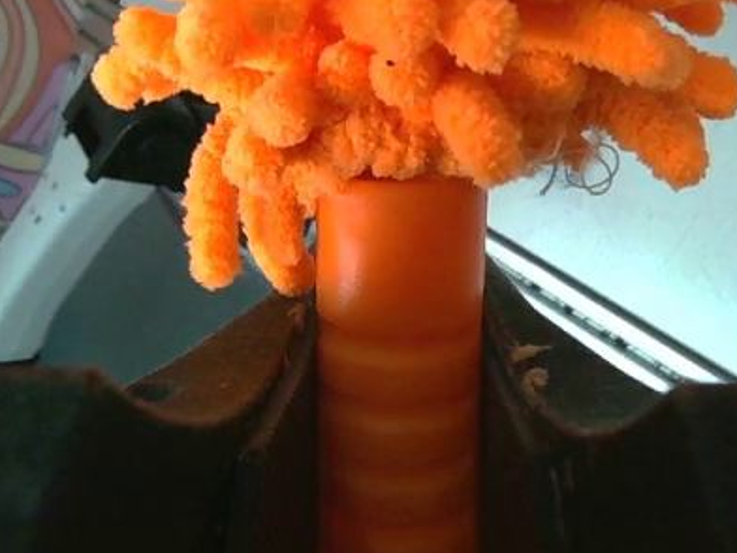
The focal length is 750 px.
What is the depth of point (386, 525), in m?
0.104
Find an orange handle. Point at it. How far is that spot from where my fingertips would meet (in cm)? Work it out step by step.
Where the fingertips would meet: pixel (403, 260), depth ≈ 14.9 cm
Orange handle: pixel (399, 241), depth ≈ 10.1 cm
Forward = object depth - fingertip depth = 10.1 - 14.9 = -4.8 cm
Right of the fingertips ≈ 0.0 cm
Down from the fingertips ≈ -0.8 cm
Distance = √(forward² + right² + down²) = √((-4.8)² + 0.0² + (-0.8)²) = 4.9 cm
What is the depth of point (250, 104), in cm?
9.3
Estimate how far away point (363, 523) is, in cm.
10.5
